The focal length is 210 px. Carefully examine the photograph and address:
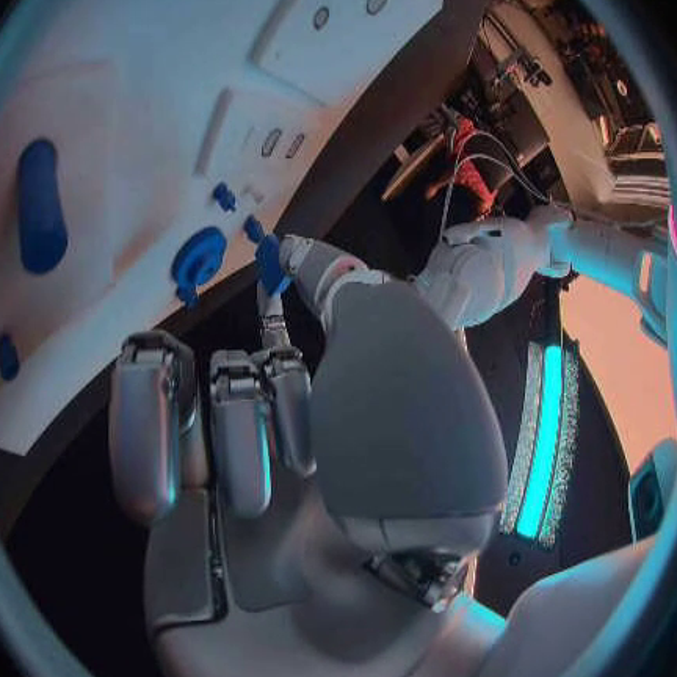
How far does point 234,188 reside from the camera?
149 mm

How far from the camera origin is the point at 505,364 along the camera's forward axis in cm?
192.1

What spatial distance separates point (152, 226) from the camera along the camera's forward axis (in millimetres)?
98

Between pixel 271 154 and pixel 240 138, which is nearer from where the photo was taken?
pixel 240 138

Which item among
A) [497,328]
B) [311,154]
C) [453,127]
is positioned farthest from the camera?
[497,328]

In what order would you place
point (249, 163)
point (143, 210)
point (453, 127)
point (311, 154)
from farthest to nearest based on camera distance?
1. point (453, 127)
2. point (311, 154)
3. point (249, 163)
4. point (143, 210)

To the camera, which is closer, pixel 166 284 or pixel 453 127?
pixel 166 284

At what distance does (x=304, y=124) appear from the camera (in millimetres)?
147

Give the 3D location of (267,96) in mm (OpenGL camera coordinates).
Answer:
(-42, 122, -94)

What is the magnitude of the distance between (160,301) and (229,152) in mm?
143

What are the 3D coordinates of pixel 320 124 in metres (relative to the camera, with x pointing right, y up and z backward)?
(-0.015, 0.166, -0.165)

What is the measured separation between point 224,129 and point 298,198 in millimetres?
202

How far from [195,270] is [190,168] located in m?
0.091

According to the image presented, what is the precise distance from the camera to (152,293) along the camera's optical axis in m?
0.147

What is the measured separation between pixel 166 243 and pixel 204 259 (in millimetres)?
44

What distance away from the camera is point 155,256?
0.393ft

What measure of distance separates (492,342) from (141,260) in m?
2.651

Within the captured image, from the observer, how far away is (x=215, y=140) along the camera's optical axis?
9.2 centimetres

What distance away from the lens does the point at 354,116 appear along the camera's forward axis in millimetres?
202

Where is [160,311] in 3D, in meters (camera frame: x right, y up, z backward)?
(-0.193, 0.023, -0.180)

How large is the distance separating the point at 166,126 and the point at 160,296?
0.150 meters

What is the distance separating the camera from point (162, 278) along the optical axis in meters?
0.146

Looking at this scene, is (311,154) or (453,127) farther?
(453,127)
